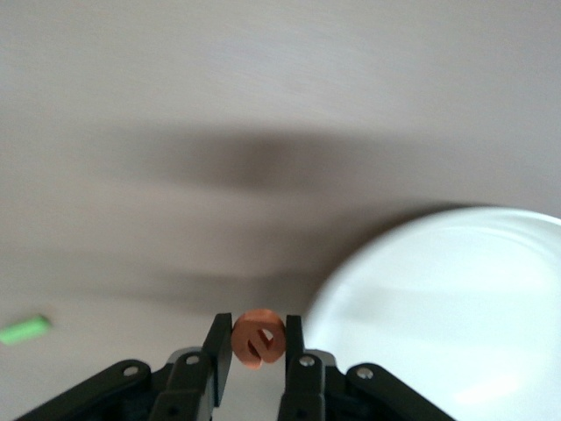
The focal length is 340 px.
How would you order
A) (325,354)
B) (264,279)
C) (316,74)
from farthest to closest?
(264,279) → (316,74) → (325,354)

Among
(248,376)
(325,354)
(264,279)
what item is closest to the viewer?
(325,354)

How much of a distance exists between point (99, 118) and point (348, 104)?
0.136 m

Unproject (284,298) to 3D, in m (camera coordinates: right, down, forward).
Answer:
(0.001, 0.054, 0.213)

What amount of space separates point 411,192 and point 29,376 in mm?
285

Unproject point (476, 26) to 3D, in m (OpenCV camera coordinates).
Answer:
(0.097, -0.093, 0.168)

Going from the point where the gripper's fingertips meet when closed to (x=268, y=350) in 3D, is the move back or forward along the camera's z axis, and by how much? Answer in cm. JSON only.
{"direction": "back", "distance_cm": 1.9}

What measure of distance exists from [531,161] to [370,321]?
0.423 ft

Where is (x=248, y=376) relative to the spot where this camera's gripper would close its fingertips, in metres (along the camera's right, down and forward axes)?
(-0.013, 0.053, 0.067)

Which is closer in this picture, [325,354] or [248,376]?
[325,354]

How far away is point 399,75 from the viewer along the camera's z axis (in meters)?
0.175

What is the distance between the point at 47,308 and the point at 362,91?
0.238 metres

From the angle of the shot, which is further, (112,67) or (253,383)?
(253,383)

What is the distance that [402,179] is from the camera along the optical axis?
0.623 ft

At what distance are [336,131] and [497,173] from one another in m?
0.093

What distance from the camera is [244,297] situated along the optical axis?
0.701 ft

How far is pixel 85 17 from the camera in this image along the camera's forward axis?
0.172m

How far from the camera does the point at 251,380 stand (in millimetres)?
231

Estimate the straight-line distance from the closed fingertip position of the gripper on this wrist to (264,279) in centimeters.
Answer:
4.9

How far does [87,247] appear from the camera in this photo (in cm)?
20.8

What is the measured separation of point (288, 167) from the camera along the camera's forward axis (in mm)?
190

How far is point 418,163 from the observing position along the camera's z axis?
18.7cm

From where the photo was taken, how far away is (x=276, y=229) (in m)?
0.201

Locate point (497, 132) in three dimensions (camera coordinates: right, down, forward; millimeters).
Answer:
(116, -43, 182)

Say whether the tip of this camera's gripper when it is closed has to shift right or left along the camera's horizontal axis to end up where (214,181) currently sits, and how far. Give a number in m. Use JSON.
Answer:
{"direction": "left", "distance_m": 0.028}
